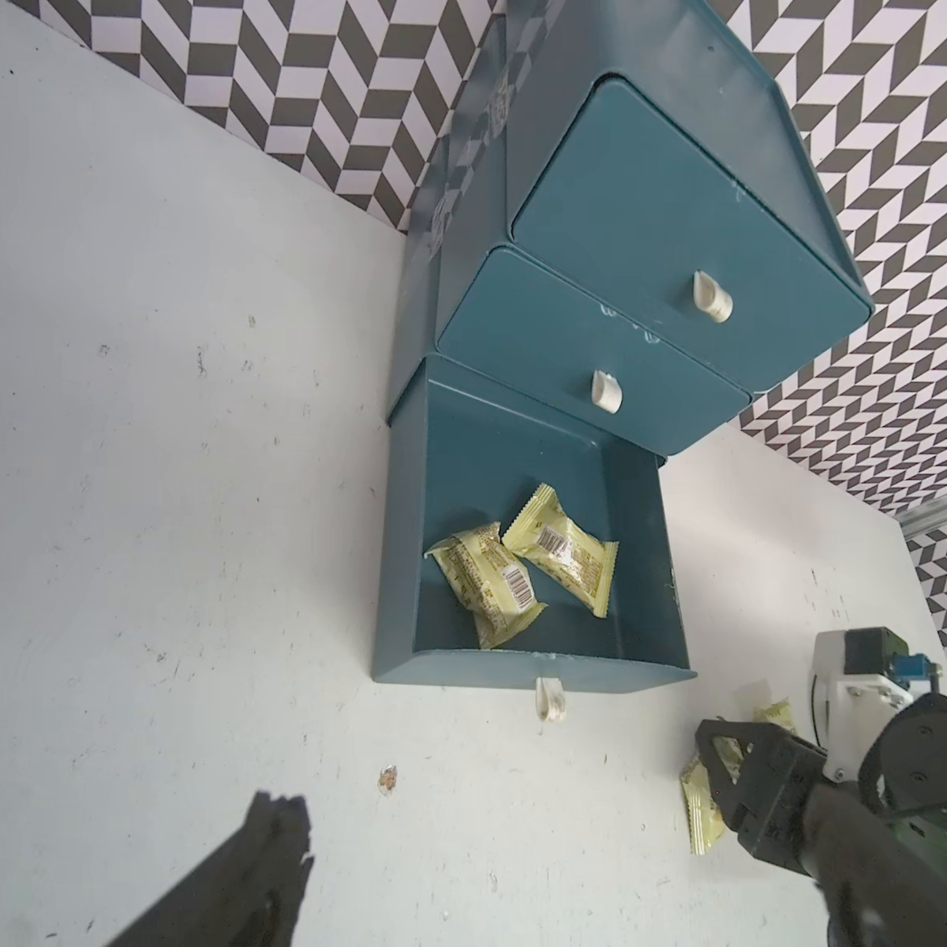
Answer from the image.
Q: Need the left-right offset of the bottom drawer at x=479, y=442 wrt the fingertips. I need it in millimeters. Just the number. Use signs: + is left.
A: 33
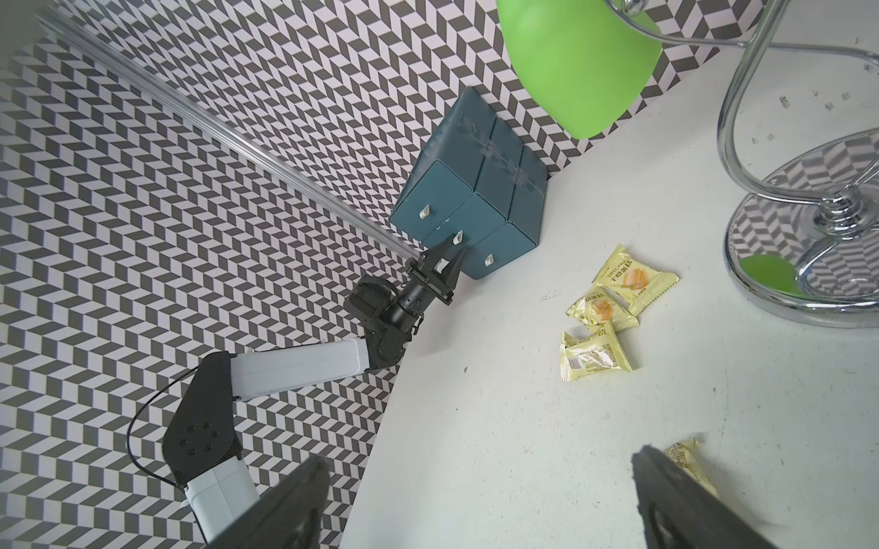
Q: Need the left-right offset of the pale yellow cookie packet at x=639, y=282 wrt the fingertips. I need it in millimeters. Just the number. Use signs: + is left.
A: -183
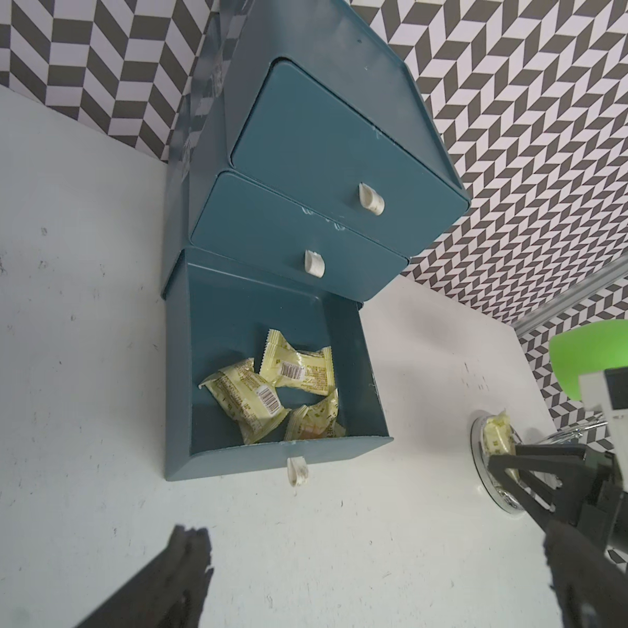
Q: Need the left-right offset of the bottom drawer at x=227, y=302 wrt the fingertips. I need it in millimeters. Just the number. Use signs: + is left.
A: 137
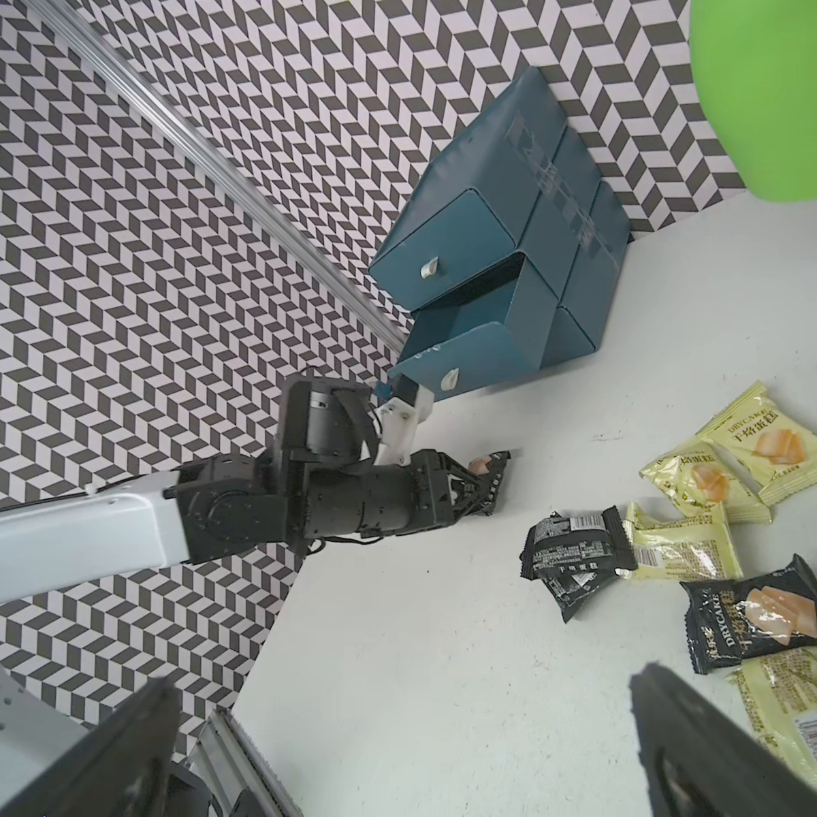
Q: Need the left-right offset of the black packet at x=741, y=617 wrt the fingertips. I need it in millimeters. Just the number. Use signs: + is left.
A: -204
